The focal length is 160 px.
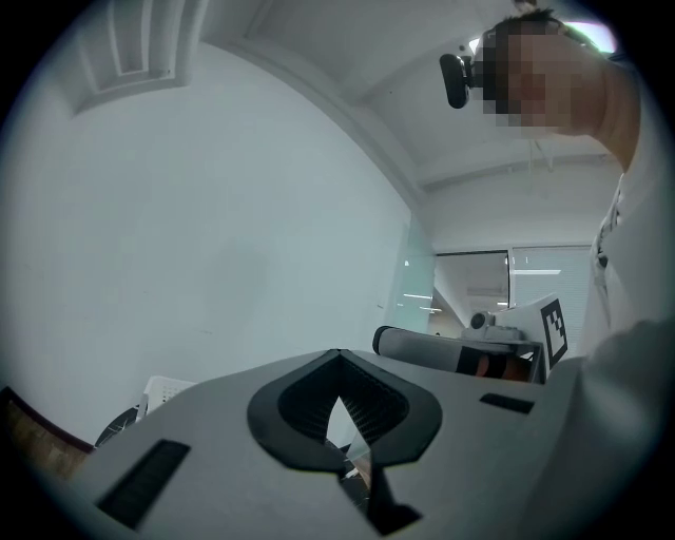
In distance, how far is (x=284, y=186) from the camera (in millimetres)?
745

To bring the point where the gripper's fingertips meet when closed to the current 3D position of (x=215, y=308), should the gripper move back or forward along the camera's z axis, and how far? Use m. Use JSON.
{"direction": "forward", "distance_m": 0.441}

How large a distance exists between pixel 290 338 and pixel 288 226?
566 mm

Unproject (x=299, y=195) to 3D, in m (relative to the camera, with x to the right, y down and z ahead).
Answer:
(-0.211, -0.406, 0.799)

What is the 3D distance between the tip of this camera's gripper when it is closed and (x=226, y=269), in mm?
674

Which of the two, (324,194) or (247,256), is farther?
(324,194)

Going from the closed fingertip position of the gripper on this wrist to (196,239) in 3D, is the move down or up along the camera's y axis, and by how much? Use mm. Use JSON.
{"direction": "up", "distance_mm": 177}

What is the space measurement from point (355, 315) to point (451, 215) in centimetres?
195.0

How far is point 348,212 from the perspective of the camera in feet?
3.350

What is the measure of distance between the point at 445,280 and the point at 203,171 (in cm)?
351.6

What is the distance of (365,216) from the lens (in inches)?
44.33

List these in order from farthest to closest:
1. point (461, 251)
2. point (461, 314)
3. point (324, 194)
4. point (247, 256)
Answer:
point (461, 314) → point (461, 251) → point (324, 194) → point (247, 256)

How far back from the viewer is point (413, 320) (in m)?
1.458

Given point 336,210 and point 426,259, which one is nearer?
point 336,210

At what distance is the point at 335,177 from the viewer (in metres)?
0.957

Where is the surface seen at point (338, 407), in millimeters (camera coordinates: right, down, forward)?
(0, 878, 831)

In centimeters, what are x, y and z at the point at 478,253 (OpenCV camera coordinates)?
(164.8, -20.0, 150.9)

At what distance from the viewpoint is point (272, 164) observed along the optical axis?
69.8 cm

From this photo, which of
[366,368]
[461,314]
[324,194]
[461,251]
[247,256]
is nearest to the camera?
[366,368]

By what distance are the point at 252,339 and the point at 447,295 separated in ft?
11.353

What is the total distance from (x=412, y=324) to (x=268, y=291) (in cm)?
137.3

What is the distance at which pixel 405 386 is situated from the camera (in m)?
0.061

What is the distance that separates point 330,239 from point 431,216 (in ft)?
6.293

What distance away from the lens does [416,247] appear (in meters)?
1.466

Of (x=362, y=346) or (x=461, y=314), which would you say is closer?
(x=362, y=346)

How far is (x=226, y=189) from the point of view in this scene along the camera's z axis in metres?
0.571

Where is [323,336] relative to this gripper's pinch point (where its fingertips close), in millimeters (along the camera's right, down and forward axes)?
(-93, 331, 767)
